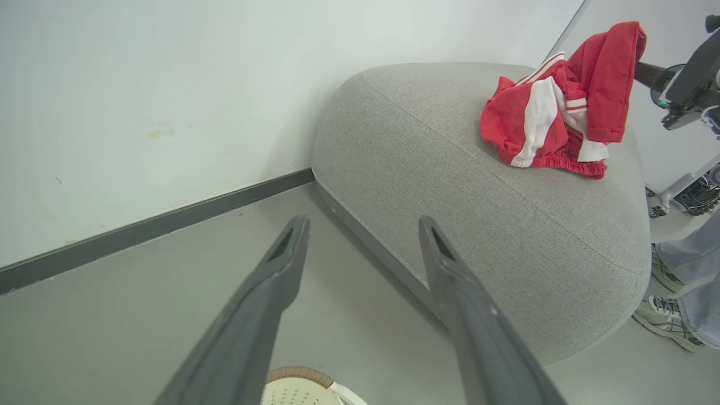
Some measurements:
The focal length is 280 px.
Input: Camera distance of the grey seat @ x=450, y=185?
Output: 38.1 centimetres
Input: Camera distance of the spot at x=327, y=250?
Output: 58.9 centimetres
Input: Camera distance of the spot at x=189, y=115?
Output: 38.4 centimetres
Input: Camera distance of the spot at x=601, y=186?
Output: 38.3 centimetres
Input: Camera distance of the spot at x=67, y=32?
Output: 24.2 centimetres
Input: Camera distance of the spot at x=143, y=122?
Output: 34.8 centimetres
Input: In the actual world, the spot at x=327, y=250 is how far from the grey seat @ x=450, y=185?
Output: 31.0 centimetres
